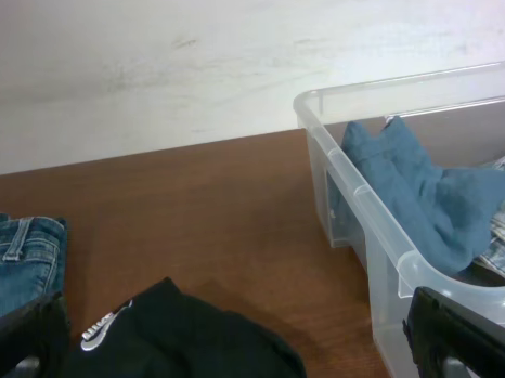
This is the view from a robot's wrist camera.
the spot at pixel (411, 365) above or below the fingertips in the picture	Below.
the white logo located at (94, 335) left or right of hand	Left.
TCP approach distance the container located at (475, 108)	0.29 m.
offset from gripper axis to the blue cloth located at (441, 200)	Right 0.17 m and down 0.07 m.
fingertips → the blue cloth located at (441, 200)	0.27 m.
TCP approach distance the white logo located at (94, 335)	0.09 m.
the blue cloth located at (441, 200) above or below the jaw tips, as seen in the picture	Above.
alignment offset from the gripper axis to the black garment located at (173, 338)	Left 0.05 m and down 0.13 m.
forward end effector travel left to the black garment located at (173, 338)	0.10 m.
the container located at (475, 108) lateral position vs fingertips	Right 0.24 m.
